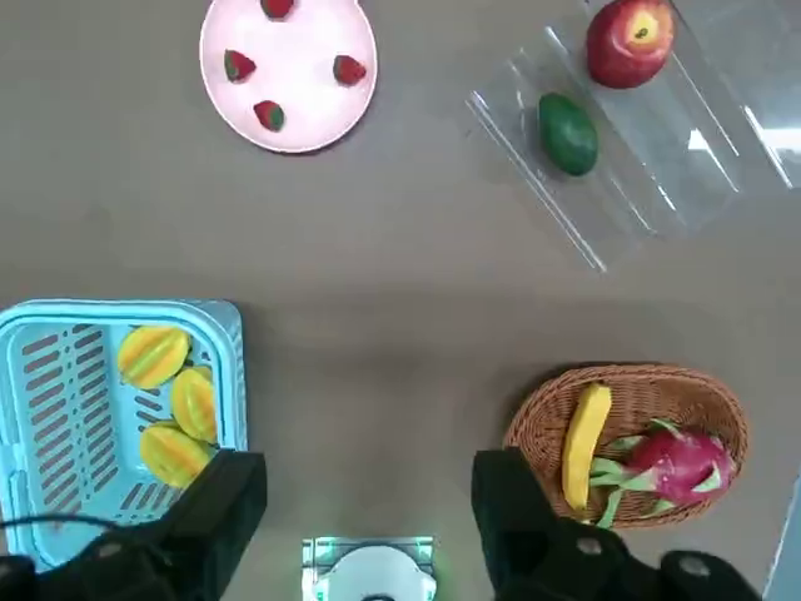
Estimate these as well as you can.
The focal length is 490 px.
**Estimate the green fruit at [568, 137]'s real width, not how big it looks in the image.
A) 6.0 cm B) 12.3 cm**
A)

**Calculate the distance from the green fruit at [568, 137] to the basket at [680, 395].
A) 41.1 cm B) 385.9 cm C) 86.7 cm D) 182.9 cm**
A)

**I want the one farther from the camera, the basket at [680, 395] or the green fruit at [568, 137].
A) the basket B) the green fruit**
A)

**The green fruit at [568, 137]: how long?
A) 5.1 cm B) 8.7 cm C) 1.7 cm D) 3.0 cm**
B)

